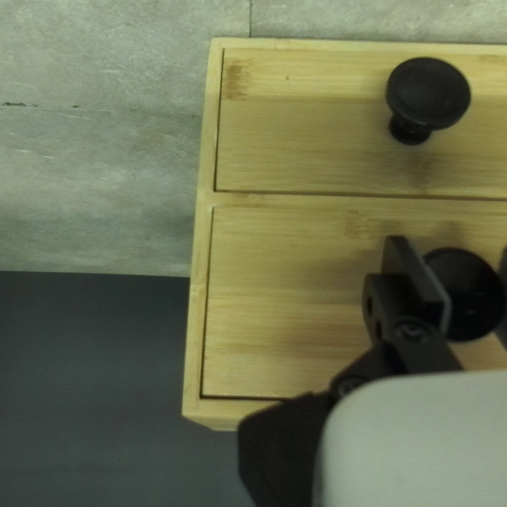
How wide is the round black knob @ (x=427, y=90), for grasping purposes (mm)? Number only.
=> 29
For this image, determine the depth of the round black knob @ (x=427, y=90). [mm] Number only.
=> 179
